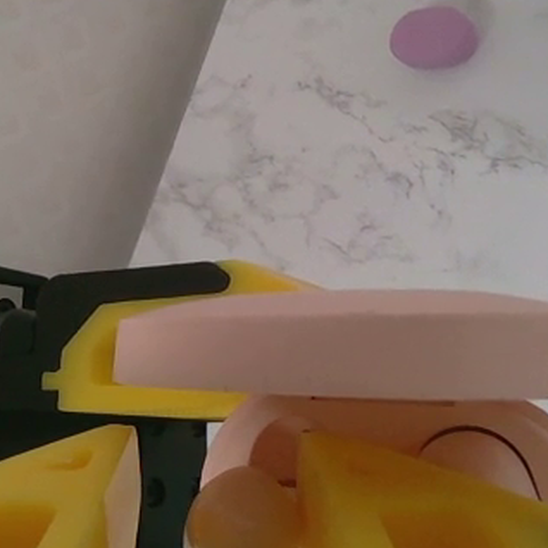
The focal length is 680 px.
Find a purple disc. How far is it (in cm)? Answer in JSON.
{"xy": [431, 38], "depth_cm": 47.4}
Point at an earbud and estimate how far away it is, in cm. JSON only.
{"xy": [243, 517], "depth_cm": 8.9}
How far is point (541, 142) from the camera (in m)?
0.426
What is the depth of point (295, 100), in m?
0.592
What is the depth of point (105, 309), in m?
0.126
